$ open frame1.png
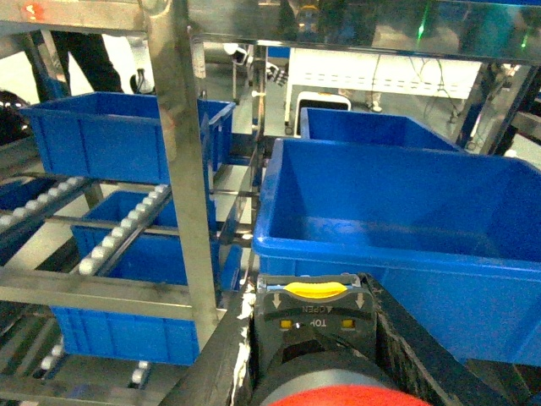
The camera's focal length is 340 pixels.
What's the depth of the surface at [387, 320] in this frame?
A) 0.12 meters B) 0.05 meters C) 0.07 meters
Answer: C
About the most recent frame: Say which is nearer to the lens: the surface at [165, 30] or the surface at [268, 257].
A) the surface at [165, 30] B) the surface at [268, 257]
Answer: A
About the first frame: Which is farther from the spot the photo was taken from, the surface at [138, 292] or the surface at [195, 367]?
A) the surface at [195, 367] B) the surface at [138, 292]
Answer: B
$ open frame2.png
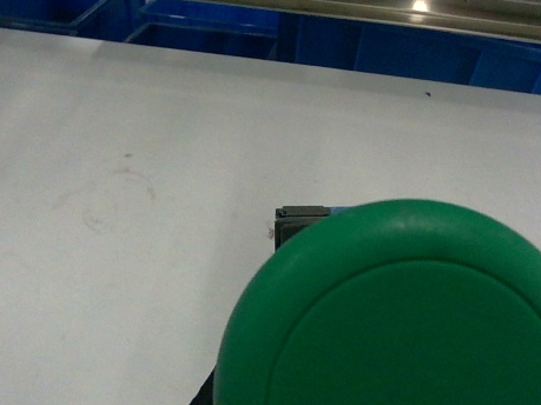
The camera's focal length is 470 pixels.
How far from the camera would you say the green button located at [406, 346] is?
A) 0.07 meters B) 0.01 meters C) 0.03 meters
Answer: A
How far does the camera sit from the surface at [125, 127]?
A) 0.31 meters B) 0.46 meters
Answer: B
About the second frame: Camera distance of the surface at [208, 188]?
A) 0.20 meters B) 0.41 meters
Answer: B
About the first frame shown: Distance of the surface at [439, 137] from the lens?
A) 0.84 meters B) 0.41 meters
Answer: A
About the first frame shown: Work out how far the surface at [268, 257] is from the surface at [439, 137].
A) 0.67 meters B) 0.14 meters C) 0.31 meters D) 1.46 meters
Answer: A
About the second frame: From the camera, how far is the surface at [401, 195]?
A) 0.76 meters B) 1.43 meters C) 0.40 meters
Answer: C
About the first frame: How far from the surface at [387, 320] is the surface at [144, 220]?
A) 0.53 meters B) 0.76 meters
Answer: B
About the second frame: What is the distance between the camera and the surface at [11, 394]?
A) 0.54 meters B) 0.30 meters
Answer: B
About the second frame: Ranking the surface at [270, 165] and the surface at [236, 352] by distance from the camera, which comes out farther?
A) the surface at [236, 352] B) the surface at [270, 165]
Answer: B
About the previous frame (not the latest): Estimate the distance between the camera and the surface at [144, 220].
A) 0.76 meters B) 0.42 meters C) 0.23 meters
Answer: A
